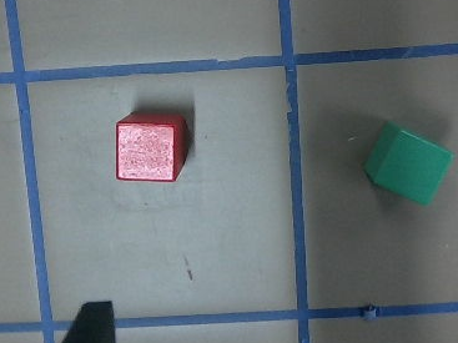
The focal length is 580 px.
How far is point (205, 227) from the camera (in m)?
0.55
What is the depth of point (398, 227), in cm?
54.9
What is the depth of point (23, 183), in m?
0.55
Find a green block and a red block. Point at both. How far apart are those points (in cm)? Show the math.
Green block: at (406, 164), depth: about 48.9 cm
Red block: at (151, 139), depth: about 47.6 cm
Gap in the image plane: about 21.2 cm
Depth gap = 48.9 - 47.6 = 1.3 cm
Straight-line distance = sqrt(gap in the image plane^2 + depth gap^2) = sqrt(21.2^2 + 1.3^2) = 21.2 cm
